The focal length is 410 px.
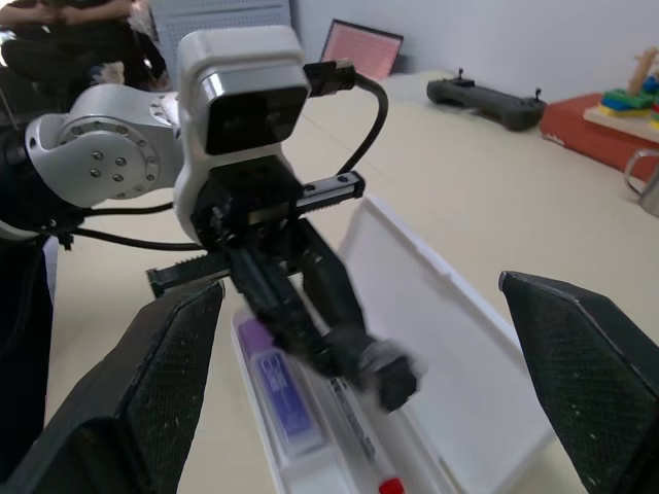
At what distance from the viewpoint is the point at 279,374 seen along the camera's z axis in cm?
27.8

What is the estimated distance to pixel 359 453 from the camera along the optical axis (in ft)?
0.807

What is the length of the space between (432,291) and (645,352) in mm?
178

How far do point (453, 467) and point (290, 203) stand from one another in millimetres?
176

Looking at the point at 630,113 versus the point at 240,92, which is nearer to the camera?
the point at 240,92

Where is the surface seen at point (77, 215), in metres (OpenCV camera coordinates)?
(-0.161, -0.021, 0.260)

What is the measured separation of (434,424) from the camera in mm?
244

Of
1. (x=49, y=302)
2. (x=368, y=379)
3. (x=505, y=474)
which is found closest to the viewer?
(x=368, y=379)

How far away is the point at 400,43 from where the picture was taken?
100.0 centimetres

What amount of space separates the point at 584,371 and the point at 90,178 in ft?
0.830

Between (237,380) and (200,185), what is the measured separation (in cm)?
16.1

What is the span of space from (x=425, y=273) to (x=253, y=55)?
0.516 ft

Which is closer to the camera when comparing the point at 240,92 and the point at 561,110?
the point at 240,92

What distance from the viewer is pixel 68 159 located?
223 mm

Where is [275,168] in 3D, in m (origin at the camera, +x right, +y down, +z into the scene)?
(-0.023, -0.038, 0.191)

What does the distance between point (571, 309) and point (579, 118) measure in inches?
24.13

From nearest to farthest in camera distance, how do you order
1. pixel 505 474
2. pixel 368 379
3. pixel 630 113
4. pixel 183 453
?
1. pixel 183 453
2. pixel 368 379
3. pixel 505 474
4. pixel 630 113

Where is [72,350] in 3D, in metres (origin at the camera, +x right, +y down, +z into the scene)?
(-0.197, 0.080, 0.312)

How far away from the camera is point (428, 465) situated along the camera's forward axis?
0.778ft

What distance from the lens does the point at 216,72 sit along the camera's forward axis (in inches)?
5.59

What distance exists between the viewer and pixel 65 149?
220 mm

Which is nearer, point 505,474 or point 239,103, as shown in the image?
point 239,103

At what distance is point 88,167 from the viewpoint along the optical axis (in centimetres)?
22.8
